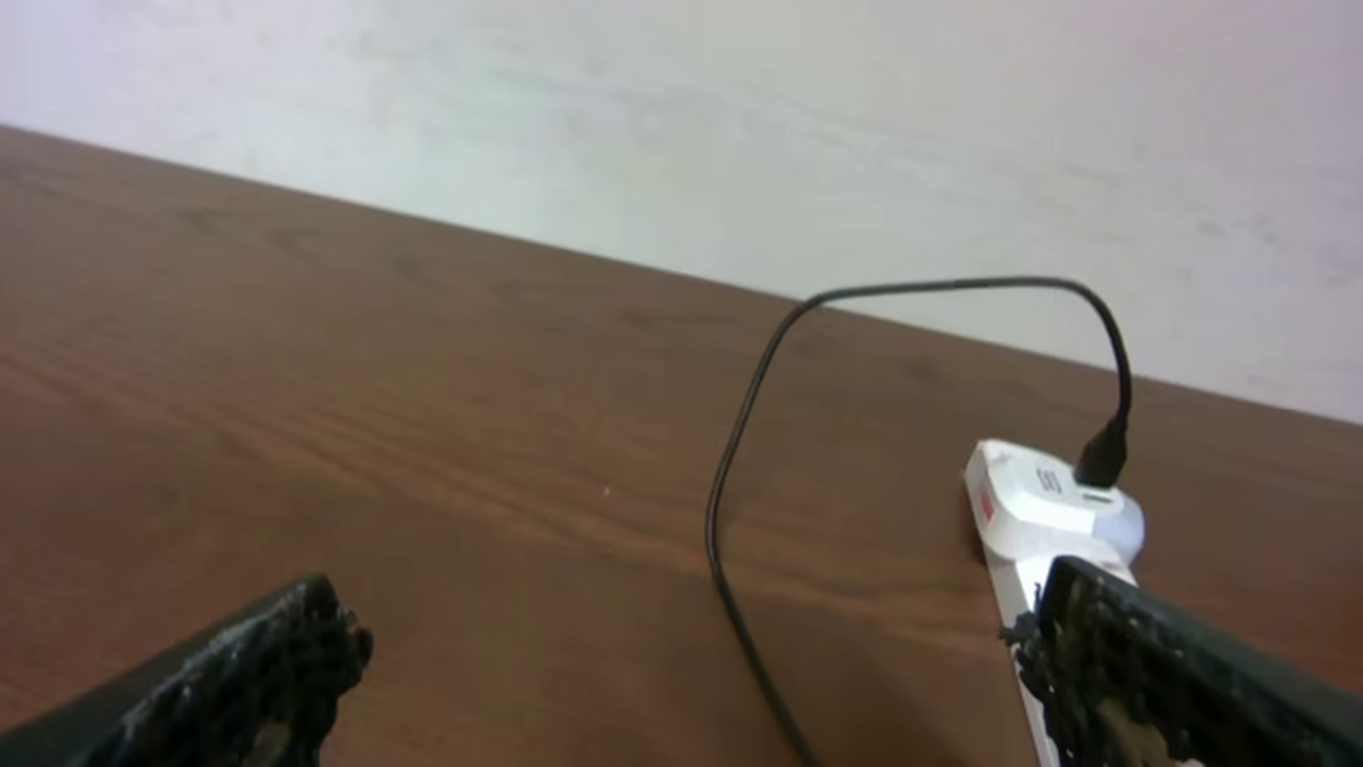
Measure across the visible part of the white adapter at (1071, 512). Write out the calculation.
True size ≈ 7.2 cm
Edge pixels: (981, 537), (1129, 496)
Size in the image = √((1129 - 981)² + (537 - 496)²) = 154 px
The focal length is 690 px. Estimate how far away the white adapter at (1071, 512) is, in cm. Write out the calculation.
Depth = focal length × true size / size in the image = 690 × 7.2 / 154 = 32.3 cm
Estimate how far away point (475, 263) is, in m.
0.572
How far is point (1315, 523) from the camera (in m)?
0.430
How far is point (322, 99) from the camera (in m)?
0.608
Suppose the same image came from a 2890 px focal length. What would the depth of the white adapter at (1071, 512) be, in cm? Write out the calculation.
Depth = focal length × true size / size in the image = 2890 × 7.2 / 154 = 135.1 cm
